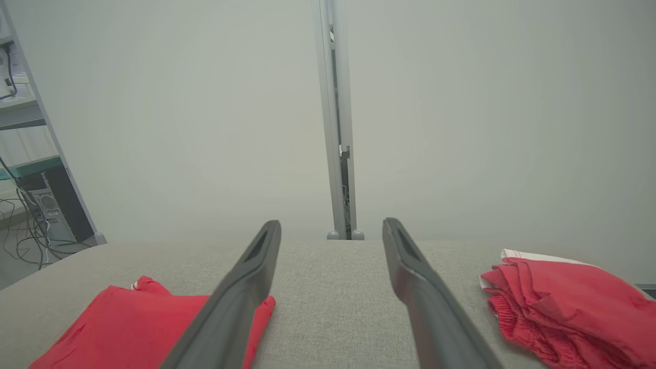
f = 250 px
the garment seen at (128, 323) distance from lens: 0.254 meters
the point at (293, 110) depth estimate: 0.688 meters
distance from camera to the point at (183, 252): 0.510 meters
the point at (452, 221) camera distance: 0.698 meters
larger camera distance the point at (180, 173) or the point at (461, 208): The point at (180, 173)
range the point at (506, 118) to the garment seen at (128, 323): 0.785 meters
